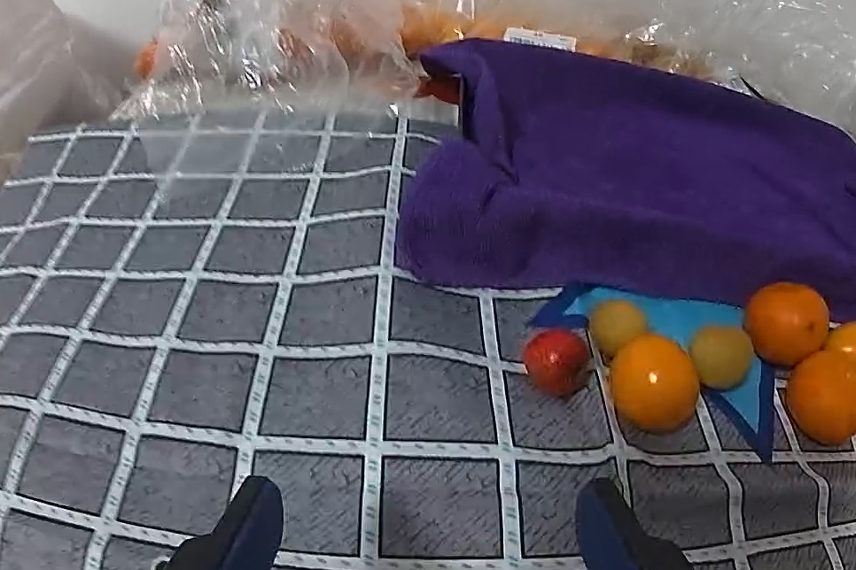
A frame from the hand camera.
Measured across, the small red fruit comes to 2.2 centimetres.
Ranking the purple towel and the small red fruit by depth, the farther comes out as the purple towel.
